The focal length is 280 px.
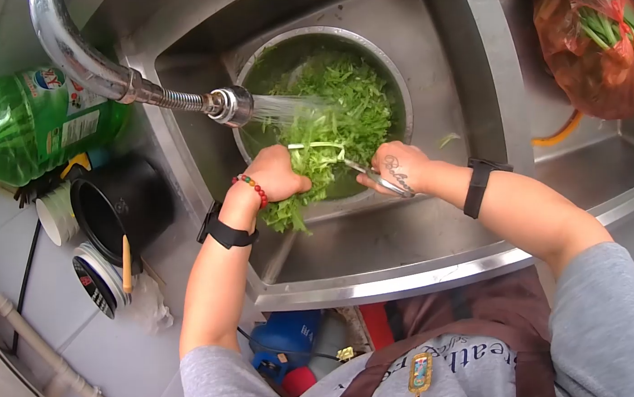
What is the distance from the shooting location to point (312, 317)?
1340 millimetres

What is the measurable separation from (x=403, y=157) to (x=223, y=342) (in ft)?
1.140

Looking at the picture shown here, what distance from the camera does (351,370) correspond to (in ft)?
0.954

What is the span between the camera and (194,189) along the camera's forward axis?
499mm

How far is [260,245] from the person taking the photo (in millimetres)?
637

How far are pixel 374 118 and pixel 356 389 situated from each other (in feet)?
1.583

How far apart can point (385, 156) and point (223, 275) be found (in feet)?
0.877

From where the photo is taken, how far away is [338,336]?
1.579 meters

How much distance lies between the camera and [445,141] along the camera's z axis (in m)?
0.598

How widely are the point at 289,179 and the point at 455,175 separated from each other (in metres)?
0.222

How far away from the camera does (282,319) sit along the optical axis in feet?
4.070

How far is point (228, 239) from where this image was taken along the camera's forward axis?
13.12 inches

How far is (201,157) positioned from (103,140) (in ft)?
0.796

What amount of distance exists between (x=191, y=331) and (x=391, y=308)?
47.7cm

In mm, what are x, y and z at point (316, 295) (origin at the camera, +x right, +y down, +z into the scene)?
(0, 205, 561)

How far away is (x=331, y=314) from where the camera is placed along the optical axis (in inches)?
64.30

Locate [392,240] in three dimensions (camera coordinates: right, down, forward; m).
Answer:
(0.161, 0.091, 0.578)

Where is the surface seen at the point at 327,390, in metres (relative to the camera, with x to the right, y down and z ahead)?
(0.013, 0.213, 0.256)
